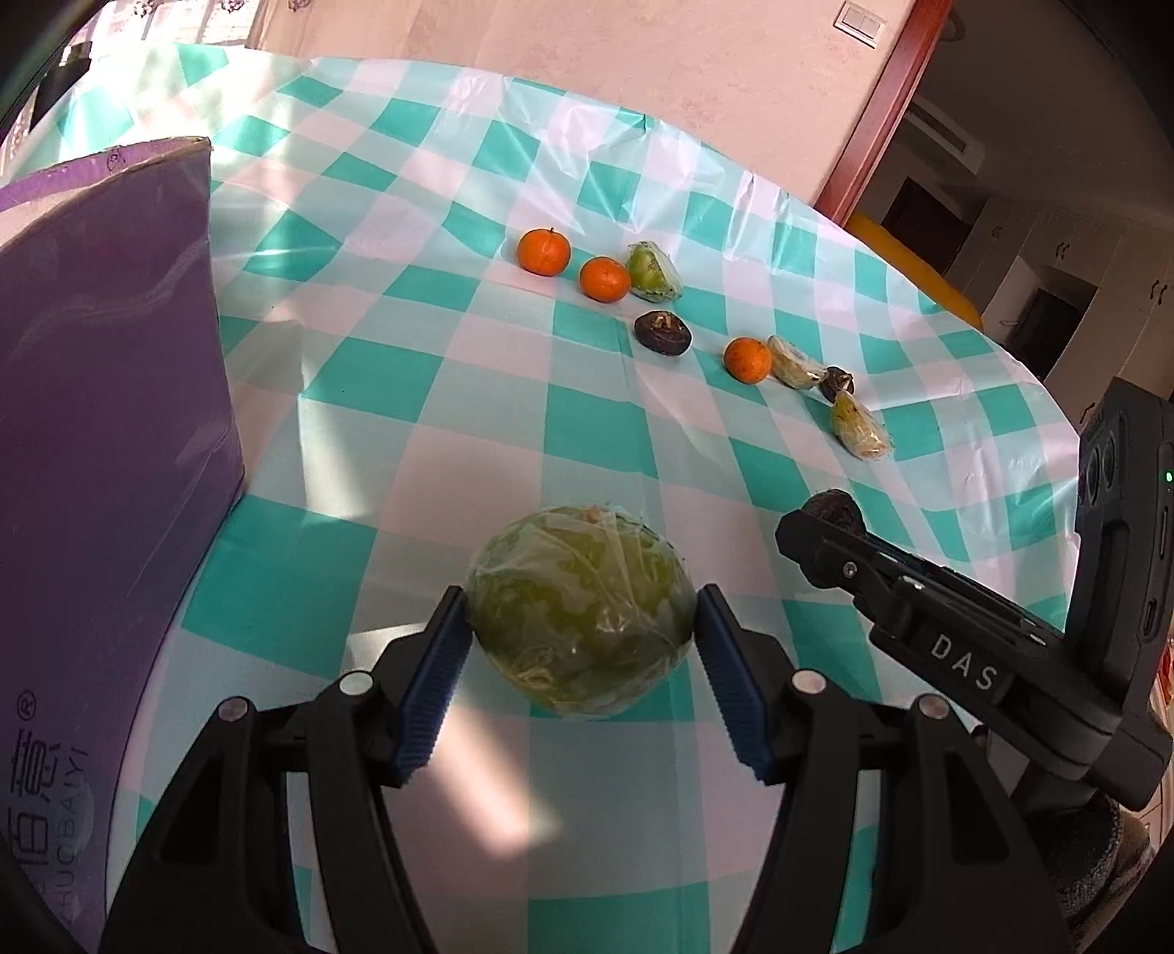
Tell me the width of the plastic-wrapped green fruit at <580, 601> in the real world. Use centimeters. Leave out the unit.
5.2
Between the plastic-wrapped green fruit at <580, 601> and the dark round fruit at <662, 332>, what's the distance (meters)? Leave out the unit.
0.254
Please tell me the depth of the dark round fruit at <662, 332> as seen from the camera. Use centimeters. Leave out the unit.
30.6
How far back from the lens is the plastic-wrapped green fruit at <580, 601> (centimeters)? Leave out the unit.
9.6
